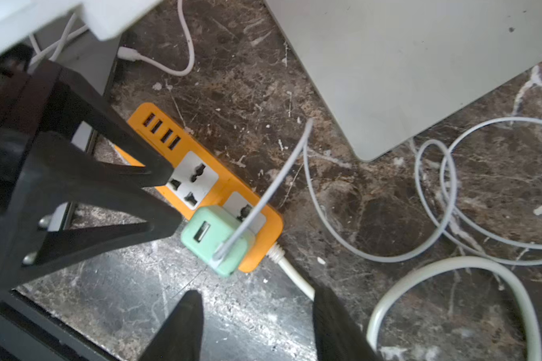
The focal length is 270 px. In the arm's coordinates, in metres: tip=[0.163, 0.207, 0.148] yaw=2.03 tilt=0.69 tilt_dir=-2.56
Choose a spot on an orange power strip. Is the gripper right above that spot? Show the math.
Orange power strip: at (270, 240)
Where the gripper would land: (274, 254)
Error right in the image ≈ -0.003 m
Error up in the image ≈ 0.012 m
Image right, in the arm's axes = (cos(yaw), sin(yaw)) = (cos(2.03), sin(2.03)) = (-0.443, 0.896)
Image up, in the arm's axes = (-sin(yaw), cos(yaw)) = (-0.896, -0.443)
Move = error right * image right + error up * image up = -0.003 * (-0.443, 0.896) + 0.012 * (-0.896, -0.443) = (-0.009, -0.008) m
New position = tip + move = (0.163, 0.207) + (-0.009, -0.008) = (0.154, 0.199) m
Length of the move = sqrt((-0.009)^2 + (-0.008)^2) = 0.012 m
Lined up (within 0.02 m)? 0.012 < 0.02, so yes
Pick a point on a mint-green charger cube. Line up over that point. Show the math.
Mint-green charger cube: at (216, 240)
Where the gripper would land: (274, 254)
Error right in the image ≈ -0.033 m
Error up in the image ≈ 0.014 m
Image right, in the arm's axes = (cos(yaw), sin(yaw)) = (cos(2.03), sin(2.03)) = (-0.443, 0.896)
Image up, in the arm's axes = (-sin(yaw), cos(yaw)) = (-0.896, -0.443)
Move = error right * image right + error up * image up = -0.033 * (-0.443, 0.896) + 0.014 * (-0.896, -0.443) = (0.002, -0.036) m
New position = tip + move = (0.163, 0.207) + (0.002, -0.036) = (0.165, 0.171) m
Length of the move = sqrt(0.002^2 + (-0.036)^2) = 0.036 m
Lined up before moving (within 0.02 m)? 0.036 >= 0.02, so no
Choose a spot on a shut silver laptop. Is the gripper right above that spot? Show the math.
Shut silver laptop: at (393, 29)
Where the gripper would land: (274, 254)
Error right in the image ≈ 0.108 m
Error up in the image ≈ 0.183 m
Image right, in the arm's axes = (cos(yaw), sin(yaw)) = (cos(2.03), sin(2.03)) = (-0.443, 0.896)
Image up, in the arm's axes = (-sin(yaw), cos(yaw)) = (-0.896, -0.443)
Move = error right * image right + error up * image up = 0.108 * (-0.443, 0.896) + 0.183 * (-0.896, -0.443) = (-0.212, 0.016) m
New position = tip + move = (0.163, 0.207) + (-0.212, 0.016) = (-0.049, 0.223) m
Length of the move = sqrt((-0.212)^2 + 0.016^2) = 0.213 m
Lined up (within 0.02 m)? 0.213 >= 0.02, so no
